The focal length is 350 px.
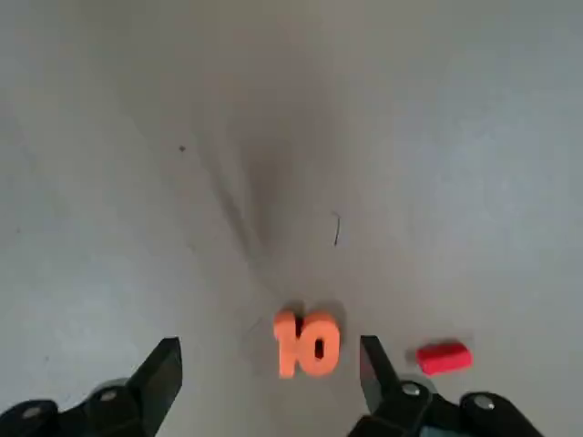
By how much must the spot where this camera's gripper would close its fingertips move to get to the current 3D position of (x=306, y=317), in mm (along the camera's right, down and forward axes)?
(17, 6, 63)

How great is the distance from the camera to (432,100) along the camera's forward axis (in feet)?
0.64

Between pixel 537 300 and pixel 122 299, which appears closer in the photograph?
pixel 122 299

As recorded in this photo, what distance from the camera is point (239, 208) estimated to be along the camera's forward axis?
0.663 ft

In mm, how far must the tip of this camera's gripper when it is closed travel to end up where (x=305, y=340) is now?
61

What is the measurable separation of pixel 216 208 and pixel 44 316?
0.400ft

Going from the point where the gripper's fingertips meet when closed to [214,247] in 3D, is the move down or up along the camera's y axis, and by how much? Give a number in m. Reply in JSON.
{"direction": "up", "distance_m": 0.039}

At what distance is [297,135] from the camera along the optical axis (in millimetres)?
195

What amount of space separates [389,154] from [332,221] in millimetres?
50

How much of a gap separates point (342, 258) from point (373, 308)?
0.04m

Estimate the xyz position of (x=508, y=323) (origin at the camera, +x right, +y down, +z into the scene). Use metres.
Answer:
(0.143, 0.069, 0.232)

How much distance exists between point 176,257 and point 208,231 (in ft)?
0.08

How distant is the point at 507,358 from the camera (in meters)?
0.24

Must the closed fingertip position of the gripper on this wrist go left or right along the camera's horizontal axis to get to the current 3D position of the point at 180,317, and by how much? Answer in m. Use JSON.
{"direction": "left", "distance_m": 0.060}

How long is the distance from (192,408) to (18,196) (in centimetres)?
16.5

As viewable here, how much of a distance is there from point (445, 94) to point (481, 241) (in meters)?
0.09

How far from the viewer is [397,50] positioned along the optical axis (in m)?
0.19

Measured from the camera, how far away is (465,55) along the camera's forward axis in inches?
7.53

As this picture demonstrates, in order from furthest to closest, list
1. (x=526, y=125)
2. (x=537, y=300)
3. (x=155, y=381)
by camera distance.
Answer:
1. (x=537, y=300)
2. (x=526, y=125)
3. (x=155, y=381)

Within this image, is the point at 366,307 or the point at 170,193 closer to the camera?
the point at 170,193

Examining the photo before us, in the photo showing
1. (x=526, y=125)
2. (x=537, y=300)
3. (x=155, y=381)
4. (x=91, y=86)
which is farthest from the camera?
(x=537, y=300)

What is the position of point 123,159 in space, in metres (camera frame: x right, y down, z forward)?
(-0.092, -0.033, 0.191)

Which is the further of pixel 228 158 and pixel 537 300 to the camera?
pixel 537 300

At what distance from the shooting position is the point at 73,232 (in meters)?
0.20

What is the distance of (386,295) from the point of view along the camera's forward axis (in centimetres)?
22.1

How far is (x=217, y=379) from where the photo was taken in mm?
225

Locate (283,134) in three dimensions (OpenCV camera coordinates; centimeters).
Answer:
(-0.5, -4.7, 19.5)
